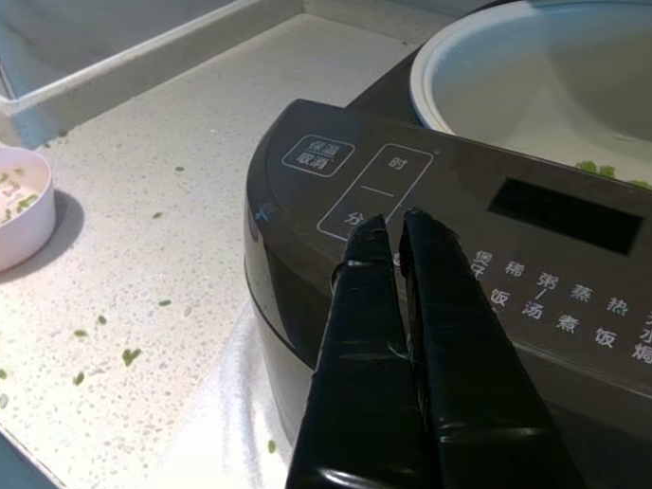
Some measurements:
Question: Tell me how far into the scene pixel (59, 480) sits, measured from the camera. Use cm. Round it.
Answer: about 31 centimeters

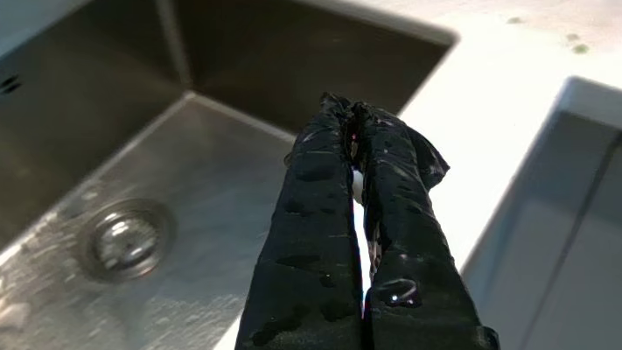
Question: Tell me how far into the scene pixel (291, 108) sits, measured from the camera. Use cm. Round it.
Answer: about 72 centimeters

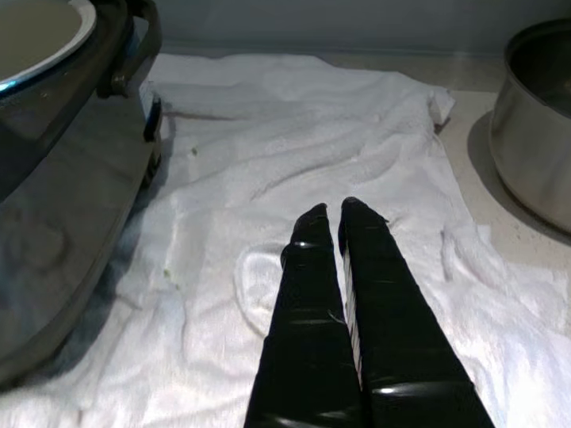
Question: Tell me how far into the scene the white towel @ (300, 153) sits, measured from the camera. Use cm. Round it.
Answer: about 47 centimeters

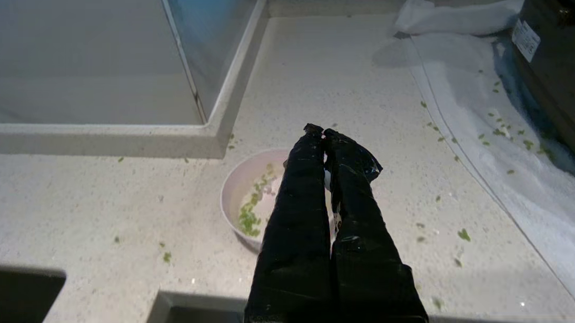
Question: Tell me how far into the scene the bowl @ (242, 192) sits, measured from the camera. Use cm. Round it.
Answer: about 38 centimeters

